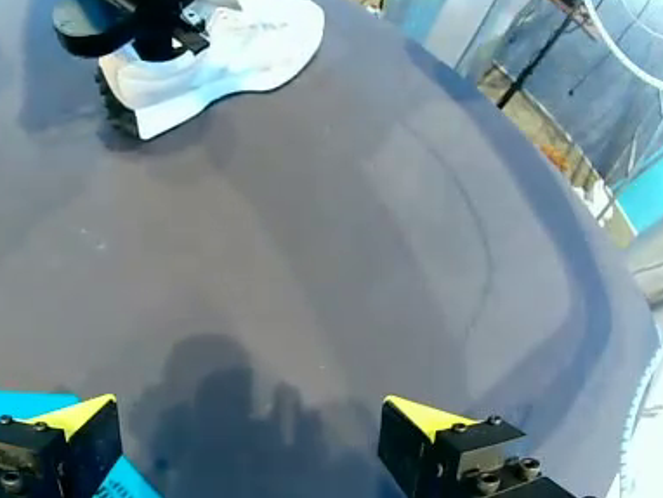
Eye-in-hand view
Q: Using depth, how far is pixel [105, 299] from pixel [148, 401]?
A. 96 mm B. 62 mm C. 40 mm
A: A
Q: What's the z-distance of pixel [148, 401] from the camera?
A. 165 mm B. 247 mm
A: B
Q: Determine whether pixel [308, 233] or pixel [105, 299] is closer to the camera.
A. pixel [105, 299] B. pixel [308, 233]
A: A
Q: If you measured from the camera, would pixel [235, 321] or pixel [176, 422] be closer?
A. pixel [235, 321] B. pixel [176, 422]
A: B
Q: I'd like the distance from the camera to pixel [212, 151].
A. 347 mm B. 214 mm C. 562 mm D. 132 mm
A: A
